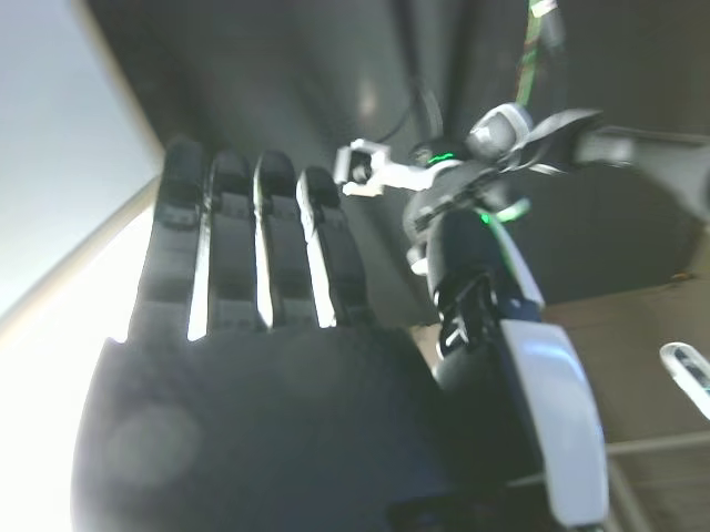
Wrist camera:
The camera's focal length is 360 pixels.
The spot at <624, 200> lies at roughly one hundred two centimetres from the camera.
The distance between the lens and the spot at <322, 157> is eighty-five centimetres.
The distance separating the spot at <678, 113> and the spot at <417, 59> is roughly seventy-six centimetres.
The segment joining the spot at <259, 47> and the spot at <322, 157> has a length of twenty-six centimetres.
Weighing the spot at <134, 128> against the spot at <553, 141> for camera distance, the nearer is the spot at <134, 128>.
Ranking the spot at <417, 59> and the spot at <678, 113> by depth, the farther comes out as the spot at <678, 113>.
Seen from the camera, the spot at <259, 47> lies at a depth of sixty-nine centimetres.
